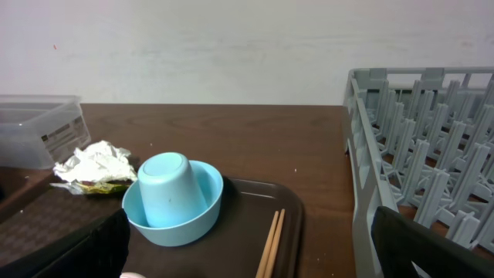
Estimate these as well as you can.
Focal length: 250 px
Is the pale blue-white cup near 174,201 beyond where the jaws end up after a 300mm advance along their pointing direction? No
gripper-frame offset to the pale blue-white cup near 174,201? Left by 76mm, down by 100mm and forward by 141mm
